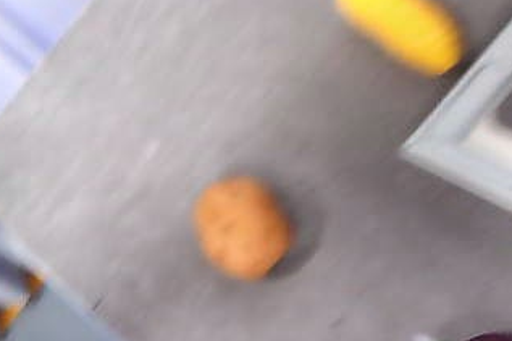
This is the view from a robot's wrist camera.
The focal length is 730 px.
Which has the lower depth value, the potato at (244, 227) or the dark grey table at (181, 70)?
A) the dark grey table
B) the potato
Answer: B) the potato
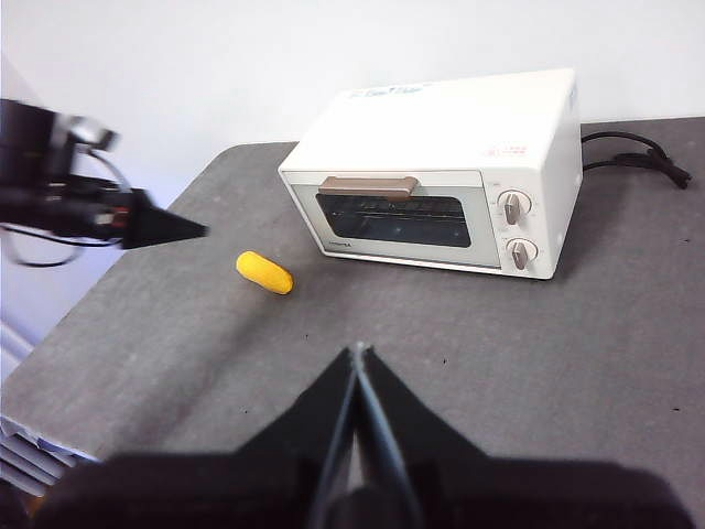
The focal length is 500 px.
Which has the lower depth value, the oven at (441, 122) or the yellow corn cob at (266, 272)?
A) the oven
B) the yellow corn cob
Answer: A) the oven
